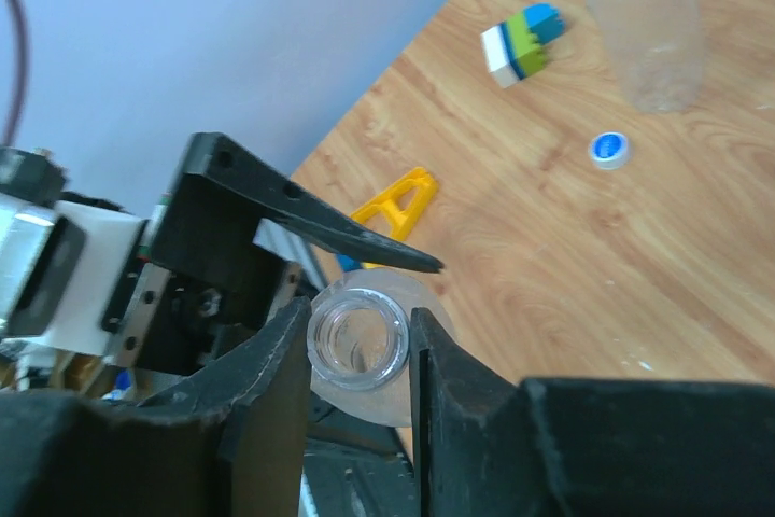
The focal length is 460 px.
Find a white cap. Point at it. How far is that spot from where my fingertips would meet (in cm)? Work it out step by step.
Where the fingertips would meet: at (362, 312), depth ≈ 14.9 cm
White cap: at (608, 150), depth ≈ 40.0 cm
Ahead = object depth - fingertip depth = 40.0 - 14.9 = 25.1 cm
Right of the fingertips ≈ 20.4 cm
Down from the fingertips ≈ -11.0 cm
Straight-line distance = √(ahead² + right² + down²) = √(25.1² + 20.4² + (-11.0)²) = 34.2 cm
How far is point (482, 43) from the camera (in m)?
0.566
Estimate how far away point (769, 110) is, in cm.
34.8
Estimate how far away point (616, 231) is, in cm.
38.7
